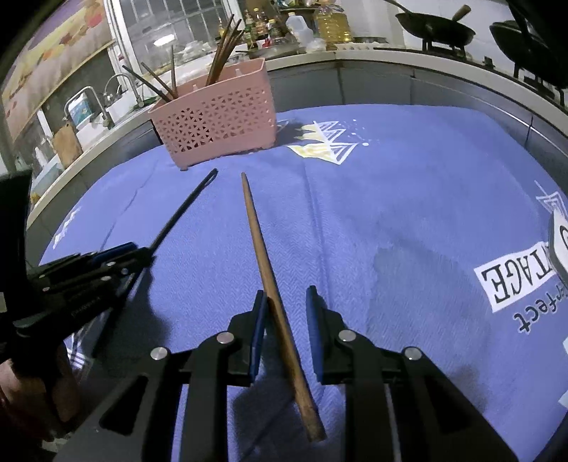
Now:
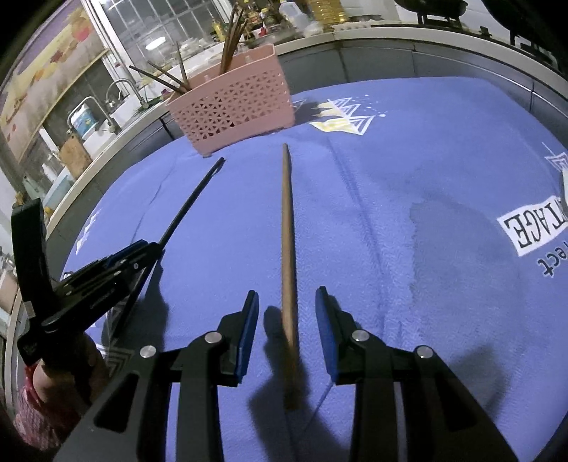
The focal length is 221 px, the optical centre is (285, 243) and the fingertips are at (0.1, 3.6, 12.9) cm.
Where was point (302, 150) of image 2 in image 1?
[273, 176]
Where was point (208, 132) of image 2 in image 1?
[186, 145]
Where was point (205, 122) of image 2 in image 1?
[184, 135]
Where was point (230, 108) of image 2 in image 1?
[210, 122]
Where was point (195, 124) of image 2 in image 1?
[175, 135]
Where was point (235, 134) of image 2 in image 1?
[213, 150]
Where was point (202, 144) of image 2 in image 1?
[180, 156]
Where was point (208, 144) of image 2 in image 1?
[186, 158]
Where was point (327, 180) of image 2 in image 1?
[292, 213]
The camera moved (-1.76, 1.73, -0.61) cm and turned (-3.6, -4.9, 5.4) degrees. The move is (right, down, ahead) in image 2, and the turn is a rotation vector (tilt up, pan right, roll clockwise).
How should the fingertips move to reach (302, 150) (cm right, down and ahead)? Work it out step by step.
Match in image 1: (273, 176)
Lens distortion: too large to triangulate
Estimated depth ≈ 21.3 cm
Right of the camera ≈ 1.7 cm
Down from the camera ≈ -9.6 cm
Offset = (right, down, depth) − fingertips = (1.7, -9.6, 21.3) − (0.1, 3.6, 12.9) = (1.6, -13.2, 8.4) cm
Between the fingers? no
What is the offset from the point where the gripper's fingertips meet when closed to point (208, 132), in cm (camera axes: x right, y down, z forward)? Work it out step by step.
Match in image 1: (186, 145)
Lens distortion: too large to triangulate
Estimated depth ≈ 26.7 cm
Right of the camera ≈ -10.9 cm
Down from the camera ≈ -15.5 cm
Offset = (right, down, depth) − fingertips = (-10.9, -15.5, 26.7) − (0.1, 3.6, 12.9) = (-11.0, -19.1, 13.8) cm
Between the fingers? no
